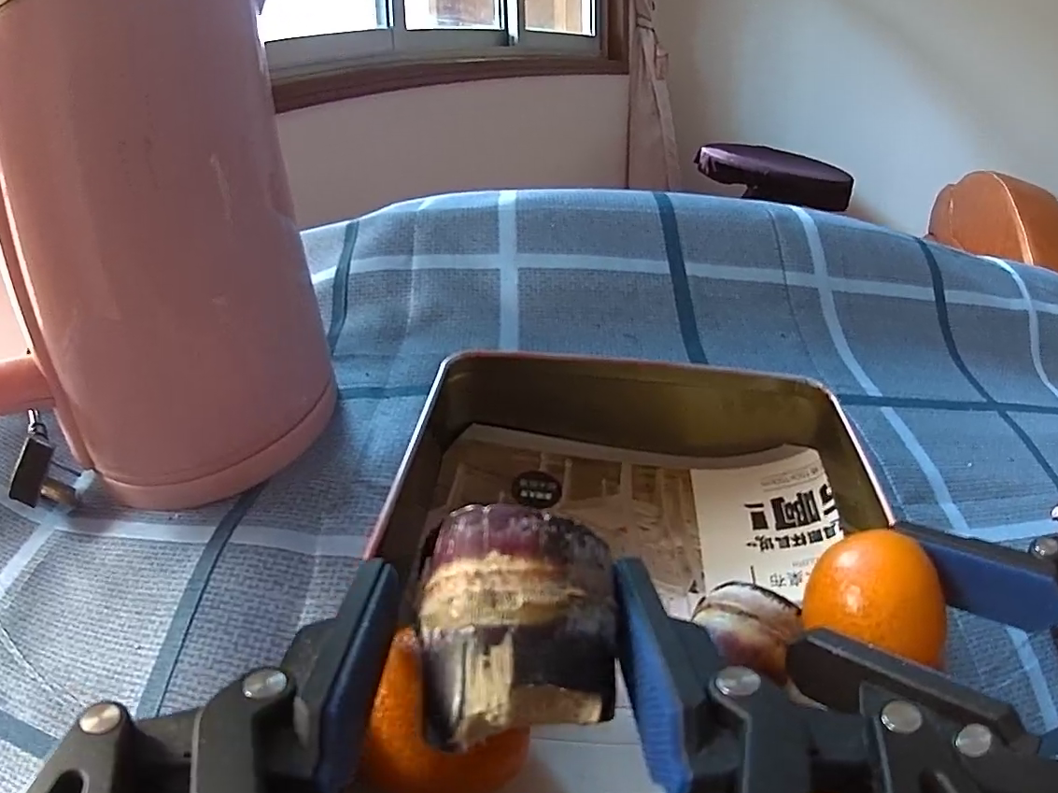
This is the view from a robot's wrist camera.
Which word wrongly describes where the stool at (777,177) is relative to the dark brown fruit at (517,615), right or left? left
Of left or right, which half of the picture lacks the stool at (777,177)? left
In the camera's view, which way would the pink kettle at (107,88) need to slide to line up with the dark brown fruit at (517,615): right or left? right
If you read the image row by row starting at the bottom edge, which of the pink kettle at (107,88) or the dark brown fruit at (517,615) comes up first? the dark brown fruit
